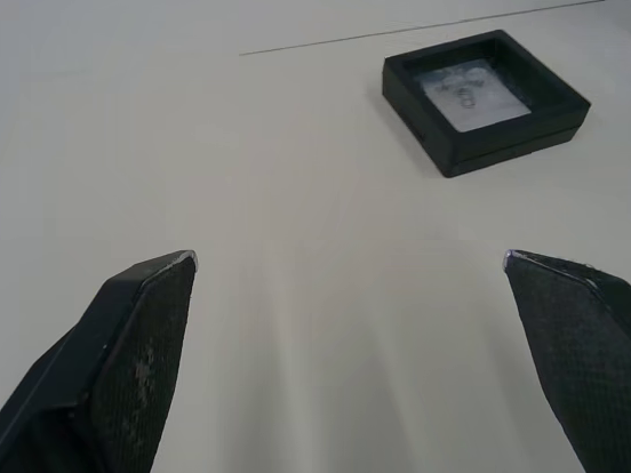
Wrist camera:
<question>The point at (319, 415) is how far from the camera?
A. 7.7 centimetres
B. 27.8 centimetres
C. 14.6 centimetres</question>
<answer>C. 14.6 centimetres</answer>
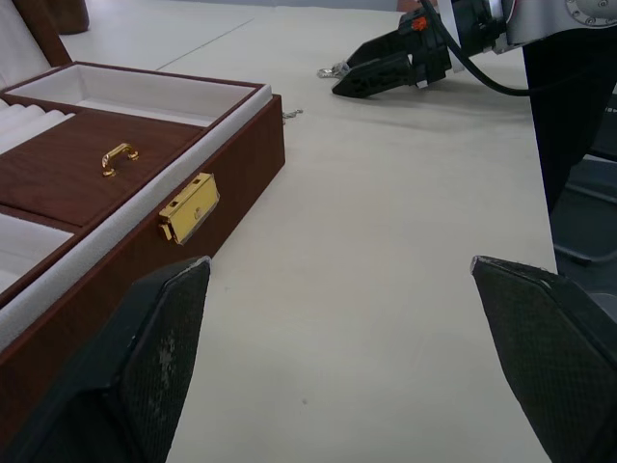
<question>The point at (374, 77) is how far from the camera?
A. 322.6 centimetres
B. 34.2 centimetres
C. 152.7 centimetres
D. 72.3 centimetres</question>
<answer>B. 34.2 centimetres</answer>
